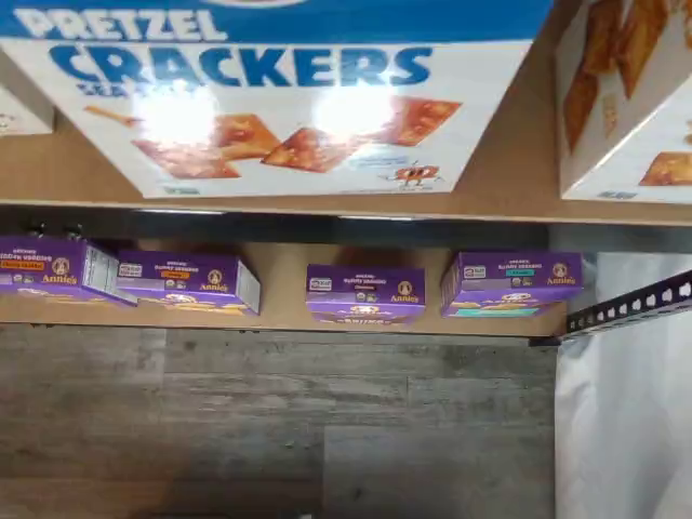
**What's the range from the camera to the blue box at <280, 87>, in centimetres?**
19.3

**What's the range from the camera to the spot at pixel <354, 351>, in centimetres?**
100.7

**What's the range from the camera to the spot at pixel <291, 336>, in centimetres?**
101.2

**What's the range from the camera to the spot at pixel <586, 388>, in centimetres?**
91.9

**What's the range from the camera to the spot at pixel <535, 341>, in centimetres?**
99.3

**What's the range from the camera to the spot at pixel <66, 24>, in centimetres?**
16.3

